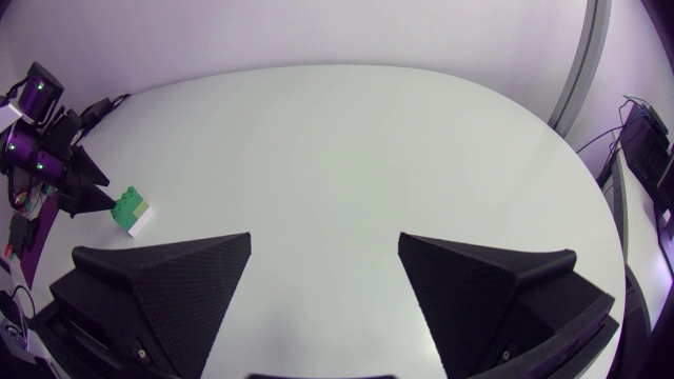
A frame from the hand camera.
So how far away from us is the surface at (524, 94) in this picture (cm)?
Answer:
58.1
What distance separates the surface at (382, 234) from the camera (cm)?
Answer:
29.1
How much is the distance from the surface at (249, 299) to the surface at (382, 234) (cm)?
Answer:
18.2
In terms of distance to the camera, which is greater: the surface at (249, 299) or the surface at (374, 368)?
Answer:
surface at (249, 299)
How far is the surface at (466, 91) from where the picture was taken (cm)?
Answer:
51.2
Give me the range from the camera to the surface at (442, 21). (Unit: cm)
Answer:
48.6
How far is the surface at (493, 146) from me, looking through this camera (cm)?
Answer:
37.8
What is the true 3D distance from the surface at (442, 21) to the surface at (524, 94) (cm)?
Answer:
40.6
